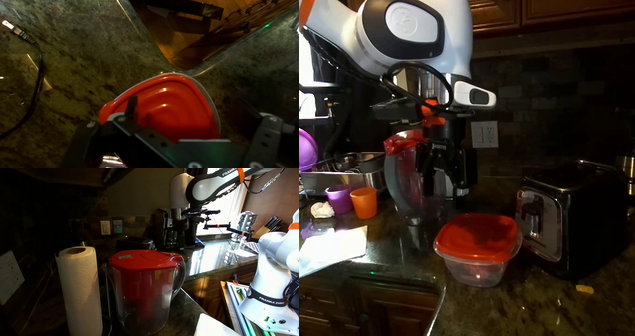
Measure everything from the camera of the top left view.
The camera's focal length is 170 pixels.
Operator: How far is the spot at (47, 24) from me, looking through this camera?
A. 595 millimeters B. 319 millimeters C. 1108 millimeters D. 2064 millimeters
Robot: B.
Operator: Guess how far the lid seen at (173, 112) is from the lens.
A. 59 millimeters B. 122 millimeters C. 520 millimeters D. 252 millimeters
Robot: D.
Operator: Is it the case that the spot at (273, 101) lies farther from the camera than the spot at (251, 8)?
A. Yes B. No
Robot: B.
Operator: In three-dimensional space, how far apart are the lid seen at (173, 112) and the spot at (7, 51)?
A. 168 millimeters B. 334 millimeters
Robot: B.
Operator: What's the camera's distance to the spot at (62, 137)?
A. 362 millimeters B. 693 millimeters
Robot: A.
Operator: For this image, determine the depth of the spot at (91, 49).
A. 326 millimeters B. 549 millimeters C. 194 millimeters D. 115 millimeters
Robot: A.
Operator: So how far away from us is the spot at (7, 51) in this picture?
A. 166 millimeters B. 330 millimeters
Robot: B.
